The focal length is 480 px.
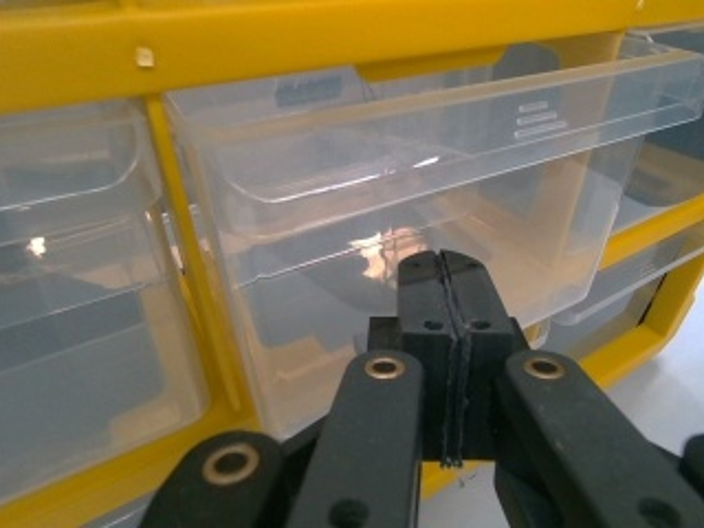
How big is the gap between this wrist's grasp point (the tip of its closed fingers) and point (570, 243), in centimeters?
8.2

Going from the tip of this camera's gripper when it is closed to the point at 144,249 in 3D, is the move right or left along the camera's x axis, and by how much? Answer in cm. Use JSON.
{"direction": "left", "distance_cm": 5.9}

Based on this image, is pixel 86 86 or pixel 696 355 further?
pixel 696 355

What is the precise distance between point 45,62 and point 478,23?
0.080 m

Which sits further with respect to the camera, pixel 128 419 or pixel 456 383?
pixel 128 419

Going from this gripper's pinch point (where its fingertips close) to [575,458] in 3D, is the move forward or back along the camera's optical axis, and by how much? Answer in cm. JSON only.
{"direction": "back", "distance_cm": 6.0}

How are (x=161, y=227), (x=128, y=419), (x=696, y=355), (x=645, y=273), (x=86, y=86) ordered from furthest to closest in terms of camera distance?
(x=696, y=355) → (x=645, y=273) → (x=128, y=419) → (x=161, y=227) → (x=86, y=86)

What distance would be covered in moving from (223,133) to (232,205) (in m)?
0.018

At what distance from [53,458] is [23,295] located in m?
0.044

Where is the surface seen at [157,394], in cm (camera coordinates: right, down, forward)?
(-4.6, 3.1, 11.7)

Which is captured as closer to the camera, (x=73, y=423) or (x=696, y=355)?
(x=73, y=423)

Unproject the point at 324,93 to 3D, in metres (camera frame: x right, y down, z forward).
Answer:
(-0.005, -0.032, 0.089)

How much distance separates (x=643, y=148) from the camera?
0.175m

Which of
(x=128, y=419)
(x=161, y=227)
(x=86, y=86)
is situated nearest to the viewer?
(x=86, y=86)

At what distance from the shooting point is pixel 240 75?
8.3 cm

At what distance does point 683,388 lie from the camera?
270 millimetres

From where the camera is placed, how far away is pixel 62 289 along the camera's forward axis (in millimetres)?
95

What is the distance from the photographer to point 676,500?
0.045 metres

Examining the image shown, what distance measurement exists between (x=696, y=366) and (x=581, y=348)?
94mm

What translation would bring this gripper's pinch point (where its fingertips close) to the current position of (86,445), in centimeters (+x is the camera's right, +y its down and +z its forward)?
(-8.0, 3.5, 0.3)

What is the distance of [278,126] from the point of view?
72 millimetres

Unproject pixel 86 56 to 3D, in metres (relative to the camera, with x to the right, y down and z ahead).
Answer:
(-0.038, -0.030, 0.072)

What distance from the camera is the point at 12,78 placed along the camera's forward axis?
7.0 centimetres

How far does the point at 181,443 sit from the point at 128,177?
0.075 meters

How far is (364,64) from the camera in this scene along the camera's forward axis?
0.095 meters

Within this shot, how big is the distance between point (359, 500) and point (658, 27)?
0.136 metres

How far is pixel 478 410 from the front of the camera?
3.23 inches
